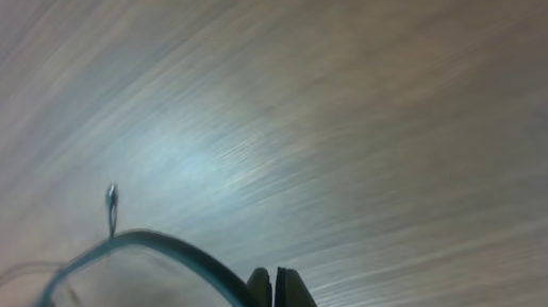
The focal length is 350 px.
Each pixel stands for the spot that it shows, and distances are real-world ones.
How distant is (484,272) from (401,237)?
0.066 m

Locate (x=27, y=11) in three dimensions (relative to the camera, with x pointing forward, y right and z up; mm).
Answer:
(420, -299, 173)

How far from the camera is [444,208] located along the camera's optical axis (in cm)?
26.9

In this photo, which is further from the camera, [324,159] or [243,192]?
[243,192]

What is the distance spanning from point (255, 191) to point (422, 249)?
6.11 inches

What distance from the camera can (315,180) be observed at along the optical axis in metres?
0.308

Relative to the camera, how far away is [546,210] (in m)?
0.242

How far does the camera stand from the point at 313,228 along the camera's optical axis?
1.036 ft

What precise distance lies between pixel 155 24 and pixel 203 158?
0.470 feet

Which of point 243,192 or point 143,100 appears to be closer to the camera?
point 243,192

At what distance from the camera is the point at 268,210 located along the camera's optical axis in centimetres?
33.1

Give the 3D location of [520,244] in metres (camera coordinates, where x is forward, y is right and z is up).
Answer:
(0.252, 0.184, -0.068)

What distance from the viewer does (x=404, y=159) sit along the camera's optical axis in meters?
0.275

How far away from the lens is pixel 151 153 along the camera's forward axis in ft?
1.235

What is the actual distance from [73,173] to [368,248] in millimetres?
362

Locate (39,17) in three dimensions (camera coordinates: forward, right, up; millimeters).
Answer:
(412, -278, 162)

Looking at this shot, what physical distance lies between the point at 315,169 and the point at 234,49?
0.133 metres

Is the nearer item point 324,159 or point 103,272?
point 324,159

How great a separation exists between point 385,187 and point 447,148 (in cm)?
5.6

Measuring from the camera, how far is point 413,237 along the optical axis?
0.924 ft

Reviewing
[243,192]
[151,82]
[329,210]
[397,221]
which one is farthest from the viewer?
[151,82]

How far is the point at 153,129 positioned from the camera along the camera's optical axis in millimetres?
370

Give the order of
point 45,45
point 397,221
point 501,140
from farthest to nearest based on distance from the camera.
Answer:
point 45,45
point 397,221
point 501,140
